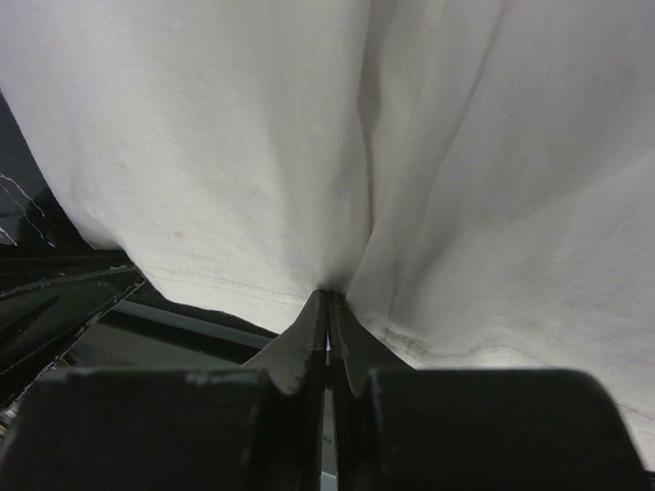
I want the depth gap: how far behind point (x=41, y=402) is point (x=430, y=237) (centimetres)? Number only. 7.9
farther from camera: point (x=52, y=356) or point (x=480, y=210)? point (x=52, y=356)
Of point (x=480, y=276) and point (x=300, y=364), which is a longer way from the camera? point (x=480, y=276)
